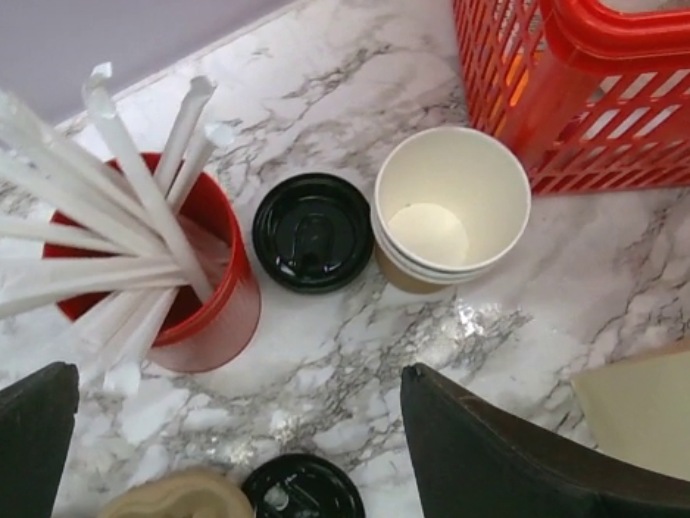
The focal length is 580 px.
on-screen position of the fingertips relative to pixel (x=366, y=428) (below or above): above
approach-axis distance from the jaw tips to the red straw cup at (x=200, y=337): 11.6 centimetres
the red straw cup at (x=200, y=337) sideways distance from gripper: left 2.8 centimetres
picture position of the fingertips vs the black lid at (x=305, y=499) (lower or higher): higher
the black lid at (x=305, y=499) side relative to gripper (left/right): right
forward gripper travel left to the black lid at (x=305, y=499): 7.3 centimetres
